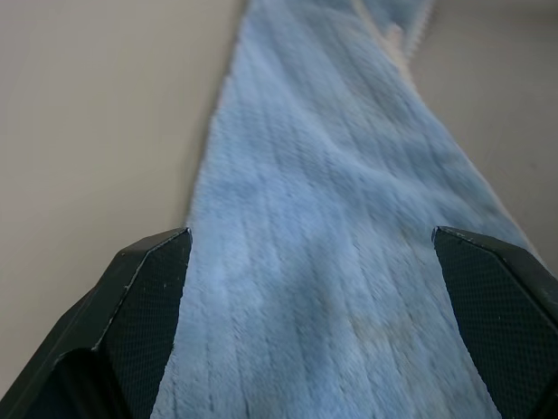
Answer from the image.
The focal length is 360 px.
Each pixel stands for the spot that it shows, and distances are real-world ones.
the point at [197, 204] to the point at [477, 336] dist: 10.7 cm
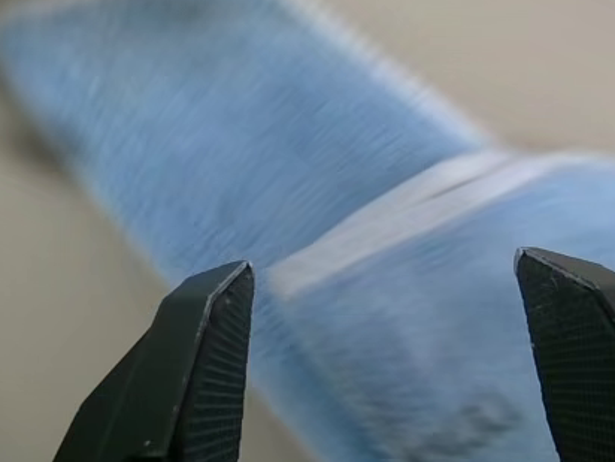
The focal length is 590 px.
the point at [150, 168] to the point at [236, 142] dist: 3.0 cm
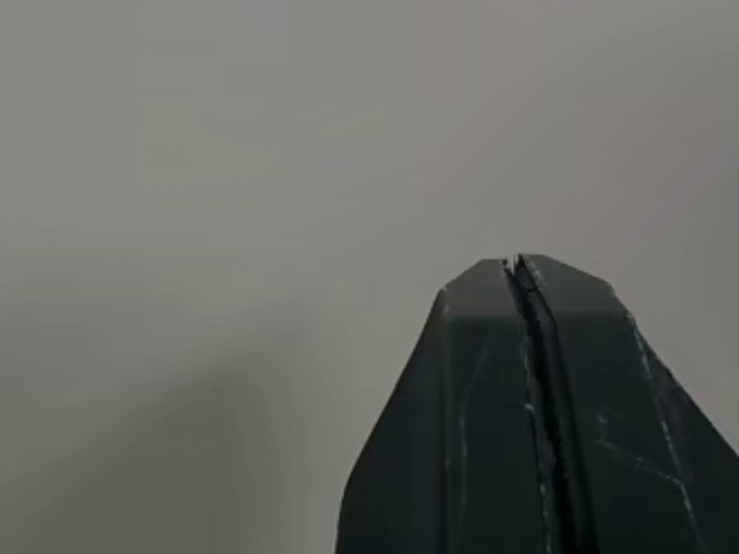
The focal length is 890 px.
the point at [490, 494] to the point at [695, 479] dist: 1.5 cm
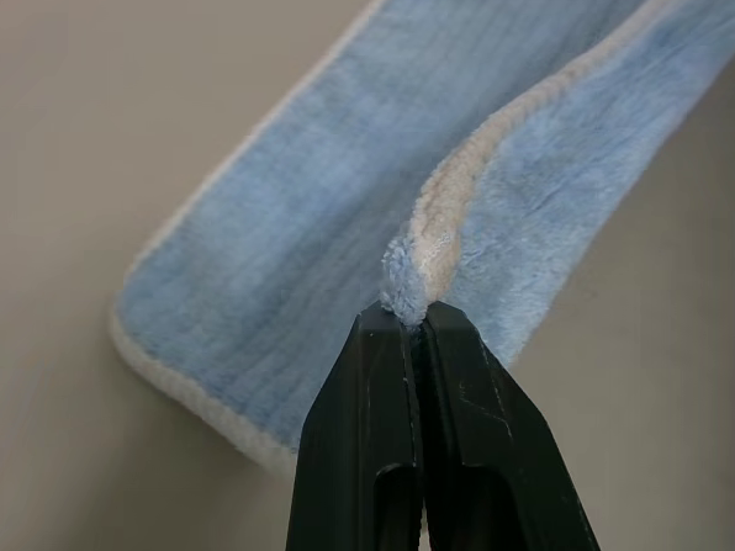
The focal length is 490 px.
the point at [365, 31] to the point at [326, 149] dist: 8.0 cm
